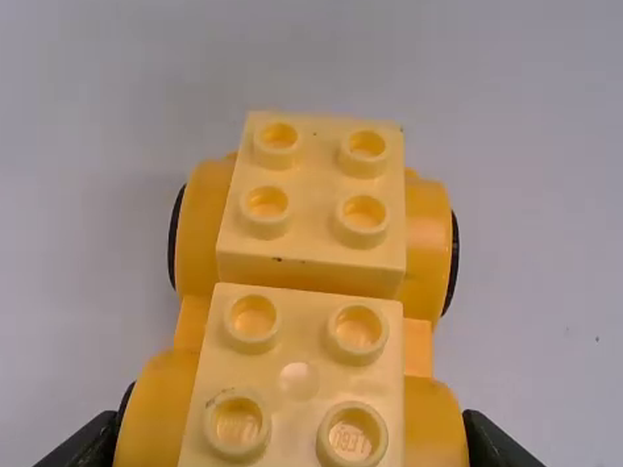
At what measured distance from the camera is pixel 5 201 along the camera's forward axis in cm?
13.7

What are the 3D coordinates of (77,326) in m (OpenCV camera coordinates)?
(-0.056, 0.022, 0.119)

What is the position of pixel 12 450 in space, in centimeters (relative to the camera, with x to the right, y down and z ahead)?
(-6.3, 4.6, 10.2)

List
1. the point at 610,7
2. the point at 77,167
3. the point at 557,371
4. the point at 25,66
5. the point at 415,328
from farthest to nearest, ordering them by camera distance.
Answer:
the point at 610,7, the point at 25,66, the point at 77,167, the point at 557,371, the point at 415,328

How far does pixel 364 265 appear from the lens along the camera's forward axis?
8.4 centimetres

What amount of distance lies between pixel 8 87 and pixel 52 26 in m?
0.033

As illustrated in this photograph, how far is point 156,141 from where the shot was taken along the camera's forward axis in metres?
0.154

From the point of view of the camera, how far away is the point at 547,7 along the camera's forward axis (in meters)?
0.210

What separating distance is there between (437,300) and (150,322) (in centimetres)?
6.7

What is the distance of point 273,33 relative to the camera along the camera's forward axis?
0.617 ft

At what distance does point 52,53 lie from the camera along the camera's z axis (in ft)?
0.570

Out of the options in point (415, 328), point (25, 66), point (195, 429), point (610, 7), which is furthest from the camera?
point (610, 7)

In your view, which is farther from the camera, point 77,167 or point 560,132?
point 560,132

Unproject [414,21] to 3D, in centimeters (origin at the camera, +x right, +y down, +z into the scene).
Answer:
(3.8, -7.9, 19.8)

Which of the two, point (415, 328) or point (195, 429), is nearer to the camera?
point (195, 429)

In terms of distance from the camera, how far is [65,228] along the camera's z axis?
13.4 cm

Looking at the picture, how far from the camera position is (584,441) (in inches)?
4.48

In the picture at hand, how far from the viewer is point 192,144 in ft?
0.508

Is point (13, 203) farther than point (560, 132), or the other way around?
point (560, 132)

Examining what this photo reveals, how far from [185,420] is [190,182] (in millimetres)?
49

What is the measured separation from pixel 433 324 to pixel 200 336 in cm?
4.7

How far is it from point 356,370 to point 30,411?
0.250 ft

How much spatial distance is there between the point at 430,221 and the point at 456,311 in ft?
0.121
